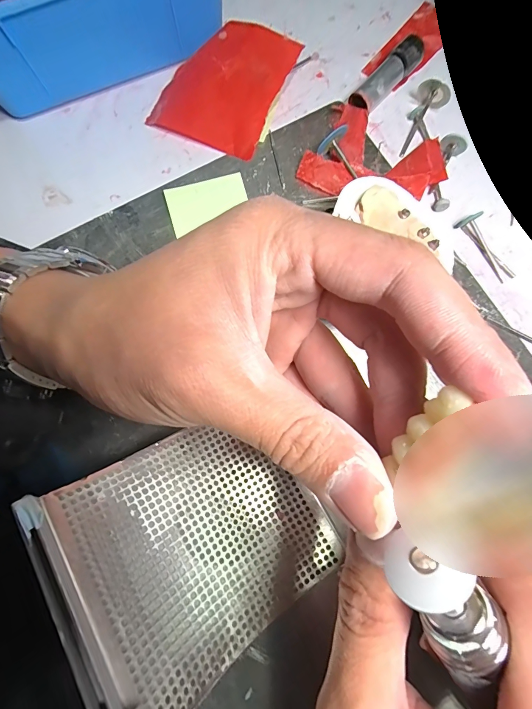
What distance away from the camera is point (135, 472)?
157mm

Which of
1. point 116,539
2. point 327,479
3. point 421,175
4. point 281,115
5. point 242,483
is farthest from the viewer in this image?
point 281,115

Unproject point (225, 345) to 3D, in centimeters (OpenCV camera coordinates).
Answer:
(-1.1, -0.2, 8.9)

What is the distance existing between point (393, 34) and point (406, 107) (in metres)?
0.063

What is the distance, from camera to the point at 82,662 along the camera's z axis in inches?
4.55

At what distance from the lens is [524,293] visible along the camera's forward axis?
8.09 inches

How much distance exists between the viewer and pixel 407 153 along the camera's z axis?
8.88 inches

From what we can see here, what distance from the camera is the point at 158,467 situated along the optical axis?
6.43 inches

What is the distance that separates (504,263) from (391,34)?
18.8 centimetres

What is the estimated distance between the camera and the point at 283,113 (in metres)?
0.232

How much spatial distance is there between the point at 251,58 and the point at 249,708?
0.368 m

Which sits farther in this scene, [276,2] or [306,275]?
[276,2]

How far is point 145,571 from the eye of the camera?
0.489 feet

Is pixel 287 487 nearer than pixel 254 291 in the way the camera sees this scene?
No

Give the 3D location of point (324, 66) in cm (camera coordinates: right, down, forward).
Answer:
(4.1, -20.5, 24.1)

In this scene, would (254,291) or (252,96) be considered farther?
(252,96)

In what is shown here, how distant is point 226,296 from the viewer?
0.303 feet

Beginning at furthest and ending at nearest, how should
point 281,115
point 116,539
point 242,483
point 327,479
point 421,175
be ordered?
point 281,115, point 421,175, point 242,483, point 116,539, point 327,479

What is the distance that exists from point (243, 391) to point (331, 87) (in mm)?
253

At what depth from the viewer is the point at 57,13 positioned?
0.611 ft

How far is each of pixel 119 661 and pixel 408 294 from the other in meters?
0.154

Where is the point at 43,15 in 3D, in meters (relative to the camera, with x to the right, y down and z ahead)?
(-0.122, -0.185, 0.185)

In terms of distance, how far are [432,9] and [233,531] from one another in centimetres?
38.5
